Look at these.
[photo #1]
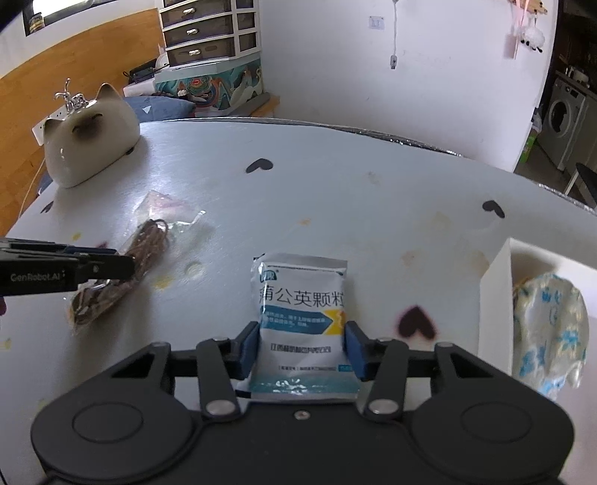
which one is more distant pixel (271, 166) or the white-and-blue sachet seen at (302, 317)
Pixel (271, 166) is farther.
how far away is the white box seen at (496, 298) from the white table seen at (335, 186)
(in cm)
Best guess: 17.8 centimetres.
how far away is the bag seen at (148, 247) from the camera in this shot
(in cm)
Maybe 21.1 centimetres.
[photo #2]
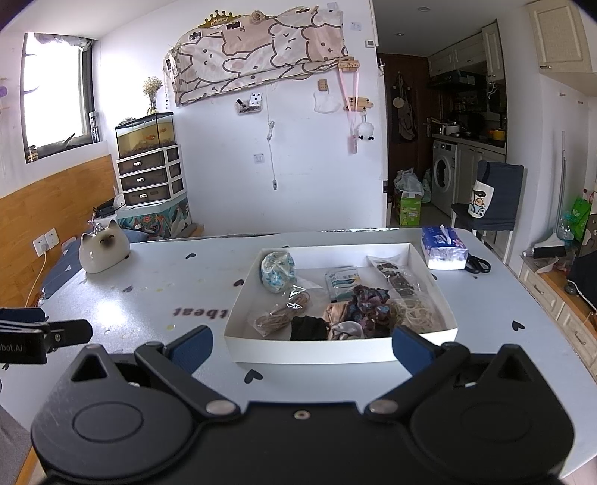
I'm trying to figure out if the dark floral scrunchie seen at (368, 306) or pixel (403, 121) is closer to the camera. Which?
The dark floral scrunchie seen at (368, 306), by the look of it.
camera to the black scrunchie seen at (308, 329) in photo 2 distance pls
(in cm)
That's 39.7 centimetres.
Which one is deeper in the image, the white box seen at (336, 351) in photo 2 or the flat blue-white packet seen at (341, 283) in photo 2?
I'd go with the flat blue-white packet.
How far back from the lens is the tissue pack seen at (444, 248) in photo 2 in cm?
Looks like 52.4 centimetres.
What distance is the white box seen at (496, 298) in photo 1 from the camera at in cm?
14.6 centimetres.
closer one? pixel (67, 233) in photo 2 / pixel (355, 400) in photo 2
The nearer one is pixel (355, 400) in photo 2.
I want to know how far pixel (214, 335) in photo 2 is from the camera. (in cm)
Close to 43.1 centimetres.
